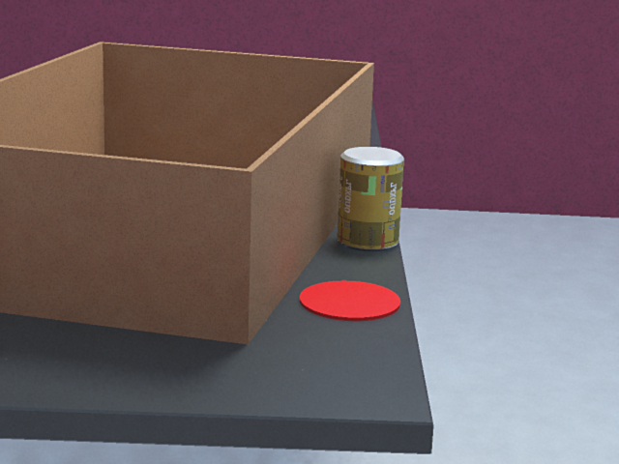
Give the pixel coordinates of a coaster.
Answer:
(349, 301)

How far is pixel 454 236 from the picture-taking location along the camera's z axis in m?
3.966

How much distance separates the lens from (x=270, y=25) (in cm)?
408.0

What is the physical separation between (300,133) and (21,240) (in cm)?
30.6

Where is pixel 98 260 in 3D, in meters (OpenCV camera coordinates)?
(-0.202, 0.027, 1.159)

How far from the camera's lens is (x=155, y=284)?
3.781ft

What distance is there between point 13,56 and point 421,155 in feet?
4.740

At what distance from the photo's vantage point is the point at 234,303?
1.138 m

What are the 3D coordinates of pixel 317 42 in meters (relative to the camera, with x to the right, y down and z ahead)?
(0.028, -0.642, 4.089)

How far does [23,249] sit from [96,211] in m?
0.090

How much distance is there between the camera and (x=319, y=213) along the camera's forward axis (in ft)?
4.609

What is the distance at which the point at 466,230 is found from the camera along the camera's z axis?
4.030 meters

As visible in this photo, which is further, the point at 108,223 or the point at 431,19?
the point at 431,19

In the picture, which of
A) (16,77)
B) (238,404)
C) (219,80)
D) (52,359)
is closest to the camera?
(238,404)

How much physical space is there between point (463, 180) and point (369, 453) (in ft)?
6.033

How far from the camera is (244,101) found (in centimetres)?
170.4

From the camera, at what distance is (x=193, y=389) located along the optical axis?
1.052m

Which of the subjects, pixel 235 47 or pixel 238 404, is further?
pixel 235 47
